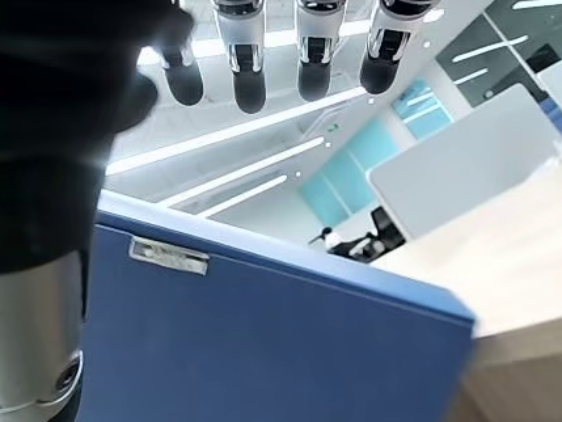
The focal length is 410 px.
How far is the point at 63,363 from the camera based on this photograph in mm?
86

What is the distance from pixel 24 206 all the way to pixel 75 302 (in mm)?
29

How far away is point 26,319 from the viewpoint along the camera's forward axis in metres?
0.073

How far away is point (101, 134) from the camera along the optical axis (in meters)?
0.064

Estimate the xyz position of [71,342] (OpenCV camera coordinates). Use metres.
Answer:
(-0.045, 0.028, 0.086)

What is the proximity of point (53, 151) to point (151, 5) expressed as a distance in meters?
0.027

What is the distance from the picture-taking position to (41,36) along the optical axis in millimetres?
50

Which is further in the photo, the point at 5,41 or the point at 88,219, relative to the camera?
the point at 88,219

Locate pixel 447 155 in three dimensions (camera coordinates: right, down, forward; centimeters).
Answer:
(36.8, -12.6, 95.4)

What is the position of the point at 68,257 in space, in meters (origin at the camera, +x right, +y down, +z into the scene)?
(-0.039, 0.009, 0.073)

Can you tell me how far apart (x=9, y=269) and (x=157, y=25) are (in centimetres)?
4.8

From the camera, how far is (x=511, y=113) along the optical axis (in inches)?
48.74

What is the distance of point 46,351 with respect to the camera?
0.080 meters

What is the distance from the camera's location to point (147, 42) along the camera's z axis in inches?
2.50

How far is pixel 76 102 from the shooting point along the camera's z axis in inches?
2.28

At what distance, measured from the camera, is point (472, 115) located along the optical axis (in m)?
1.107

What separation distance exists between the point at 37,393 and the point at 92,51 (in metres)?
0.071

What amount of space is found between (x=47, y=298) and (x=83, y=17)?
0.050 m
